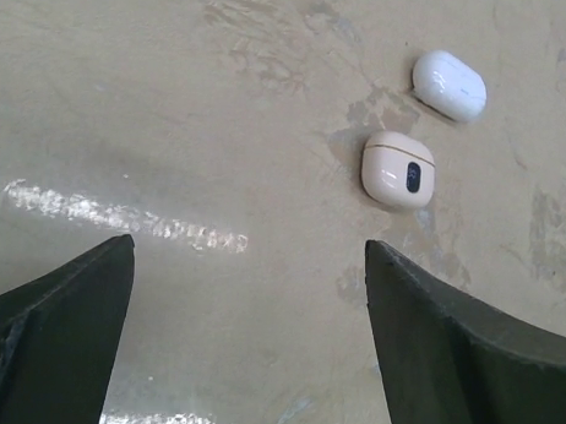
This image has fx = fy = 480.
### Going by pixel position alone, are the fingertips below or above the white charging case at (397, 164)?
below

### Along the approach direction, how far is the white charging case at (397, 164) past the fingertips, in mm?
111

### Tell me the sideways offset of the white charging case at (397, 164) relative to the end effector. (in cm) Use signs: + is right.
8.3

